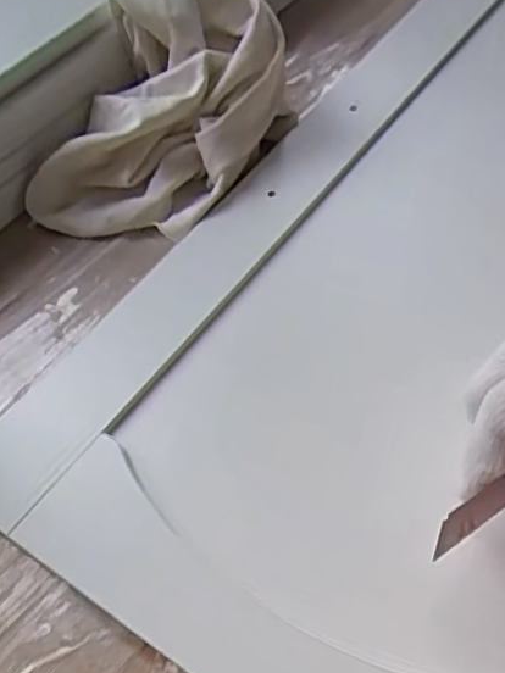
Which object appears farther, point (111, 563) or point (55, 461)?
point (55, 461)

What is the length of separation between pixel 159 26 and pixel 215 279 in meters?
0.164

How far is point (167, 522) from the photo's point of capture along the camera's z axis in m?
0.324

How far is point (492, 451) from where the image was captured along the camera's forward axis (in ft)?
0.870

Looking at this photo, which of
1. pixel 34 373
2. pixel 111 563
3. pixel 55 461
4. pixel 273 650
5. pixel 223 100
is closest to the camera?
pixel 273 650

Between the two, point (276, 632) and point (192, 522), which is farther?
point (192, 522)

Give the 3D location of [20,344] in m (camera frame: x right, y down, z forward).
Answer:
(-0.132, 0.006, 0.407)

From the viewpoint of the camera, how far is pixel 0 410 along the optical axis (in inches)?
15.01

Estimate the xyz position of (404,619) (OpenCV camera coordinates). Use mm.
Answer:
(68, 127, 292)

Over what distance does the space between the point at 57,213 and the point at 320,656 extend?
31.5 centimetres

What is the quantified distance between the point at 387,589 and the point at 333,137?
29.9 cm

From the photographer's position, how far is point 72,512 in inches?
12.95

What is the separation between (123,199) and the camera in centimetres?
45.0

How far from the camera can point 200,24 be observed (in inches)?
17.57

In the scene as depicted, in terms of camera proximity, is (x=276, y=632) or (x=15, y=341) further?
(x=15, y=341)

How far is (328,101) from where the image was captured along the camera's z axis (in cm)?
47.6

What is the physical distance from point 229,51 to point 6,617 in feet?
1.160

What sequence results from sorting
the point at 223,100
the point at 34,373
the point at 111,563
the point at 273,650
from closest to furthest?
the point at 273,650 → the point at 111,563 → the point at 34,373 → the point at 223,100

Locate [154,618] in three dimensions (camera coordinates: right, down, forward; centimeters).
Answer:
(-4.3, 12.4, 29.3)

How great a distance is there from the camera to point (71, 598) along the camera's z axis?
310mm

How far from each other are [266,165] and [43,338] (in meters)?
0.175

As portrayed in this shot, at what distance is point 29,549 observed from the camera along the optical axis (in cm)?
31.9

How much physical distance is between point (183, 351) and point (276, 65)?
0.192m
